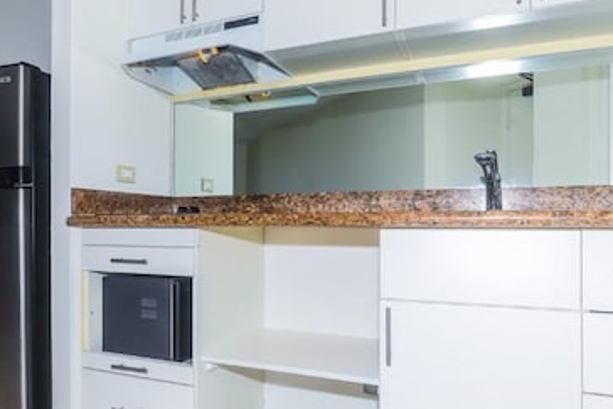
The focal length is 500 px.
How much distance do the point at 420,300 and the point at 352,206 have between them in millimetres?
693

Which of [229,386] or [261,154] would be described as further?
[261,154]

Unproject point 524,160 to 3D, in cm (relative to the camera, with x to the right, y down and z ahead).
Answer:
(75, -15, 186)

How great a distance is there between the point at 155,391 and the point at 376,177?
3.72 feet

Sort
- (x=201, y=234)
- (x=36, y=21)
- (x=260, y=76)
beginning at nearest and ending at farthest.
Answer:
(x=201, y=234) → (x=260, y=76) → (x=36, y=21)

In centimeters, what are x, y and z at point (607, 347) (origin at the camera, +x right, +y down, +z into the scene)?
(67, 33, 122)

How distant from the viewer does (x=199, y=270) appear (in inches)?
63.8

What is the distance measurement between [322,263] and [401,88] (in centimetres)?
76

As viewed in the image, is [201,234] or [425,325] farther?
[201,234]

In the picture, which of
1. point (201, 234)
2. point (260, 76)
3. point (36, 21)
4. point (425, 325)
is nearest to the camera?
point (425, 325)

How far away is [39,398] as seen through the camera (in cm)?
173

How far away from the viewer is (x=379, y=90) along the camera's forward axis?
2032 millimetres

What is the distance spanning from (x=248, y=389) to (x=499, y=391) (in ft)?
3.29

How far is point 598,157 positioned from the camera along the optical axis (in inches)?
71.2

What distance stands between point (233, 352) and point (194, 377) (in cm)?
16

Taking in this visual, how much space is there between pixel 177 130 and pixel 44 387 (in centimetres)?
124

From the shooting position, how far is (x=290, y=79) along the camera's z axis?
205 centimetres

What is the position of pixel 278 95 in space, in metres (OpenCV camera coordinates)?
(-0.13, -0.47, 2.16)

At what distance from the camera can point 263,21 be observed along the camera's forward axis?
1.83 meters

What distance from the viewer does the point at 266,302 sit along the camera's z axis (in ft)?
6.91

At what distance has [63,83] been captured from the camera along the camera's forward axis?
1.75 meters

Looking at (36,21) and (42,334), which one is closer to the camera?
(42,334)

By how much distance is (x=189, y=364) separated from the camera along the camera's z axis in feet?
5.27
